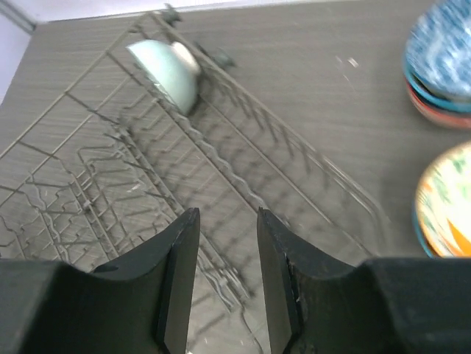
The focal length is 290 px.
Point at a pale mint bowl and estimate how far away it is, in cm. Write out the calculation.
Pixel: (172, 77)
Opposite edges: (154, 83), (180, 60)
Size in the image = √((180 - 154)² + (83 - 60)²) = 35 px
True size ≈ 4.5 cm
Distance from the camera = focal length × true size / size in the image = 290 × 4.5 / 35 = 37.3 cm
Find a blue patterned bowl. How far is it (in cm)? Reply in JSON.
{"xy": [438, 42], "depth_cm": 27.5}
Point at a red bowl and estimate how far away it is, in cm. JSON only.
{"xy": [449, 119], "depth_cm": 26.8}
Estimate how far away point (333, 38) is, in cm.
39.7
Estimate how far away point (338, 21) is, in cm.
40.2
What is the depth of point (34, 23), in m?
0.686
